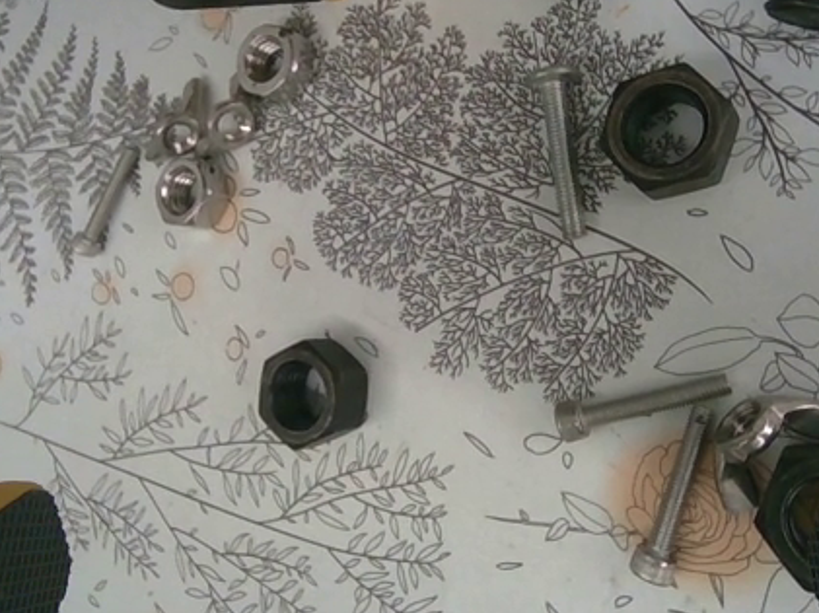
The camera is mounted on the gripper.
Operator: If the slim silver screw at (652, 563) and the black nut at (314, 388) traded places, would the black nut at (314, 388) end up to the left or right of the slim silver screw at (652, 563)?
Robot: Right
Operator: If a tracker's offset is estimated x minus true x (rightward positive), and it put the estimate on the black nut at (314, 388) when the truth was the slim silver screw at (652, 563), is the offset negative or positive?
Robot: Negative
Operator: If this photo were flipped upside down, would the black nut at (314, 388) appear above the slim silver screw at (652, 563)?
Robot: No
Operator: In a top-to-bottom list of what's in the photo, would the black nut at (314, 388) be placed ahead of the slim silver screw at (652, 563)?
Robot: Yes
